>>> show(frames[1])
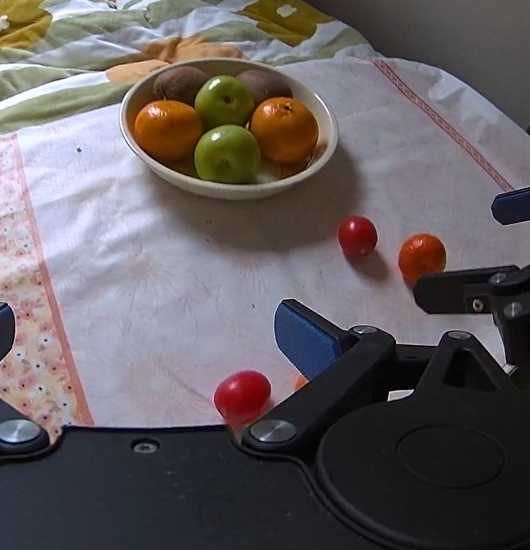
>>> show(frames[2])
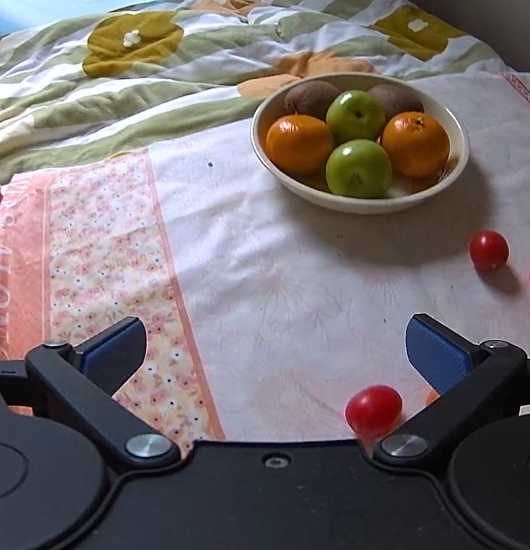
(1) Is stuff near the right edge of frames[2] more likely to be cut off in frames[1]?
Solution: No.
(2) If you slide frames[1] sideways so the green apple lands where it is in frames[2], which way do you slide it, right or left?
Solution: Right.
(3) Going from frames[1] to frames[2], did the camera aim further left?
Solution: Yes.
